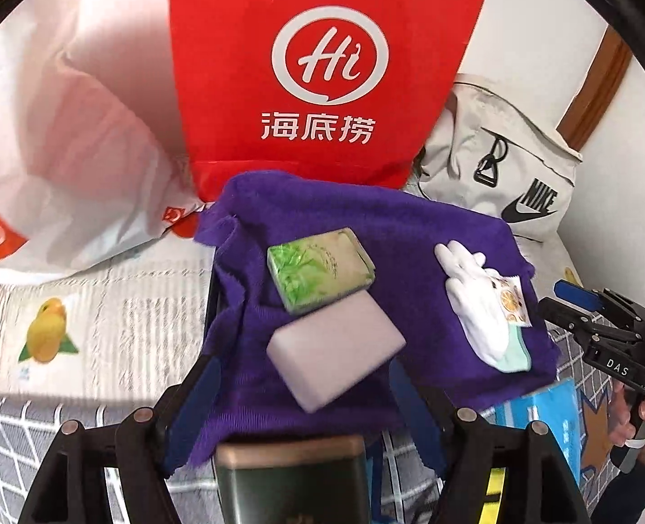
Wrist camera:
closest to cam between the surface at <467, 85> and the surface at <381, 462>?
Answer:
the surface at <381, 462>
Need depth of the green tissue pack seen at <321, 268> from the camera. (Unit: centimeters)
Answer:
about 21.1 centimetres
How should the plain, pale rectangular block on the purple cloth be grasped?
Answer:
Gently, by its opposite sides.
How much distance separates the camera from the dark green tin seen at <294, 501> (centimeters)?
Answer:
about 9.8 centimetres
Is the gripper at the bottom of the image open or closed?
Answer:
The gripper is open.
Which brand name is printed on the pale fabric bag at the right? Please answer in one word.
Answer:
Nike
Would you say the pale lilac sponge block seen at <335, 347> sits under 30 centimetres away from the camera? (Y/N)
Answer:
Y
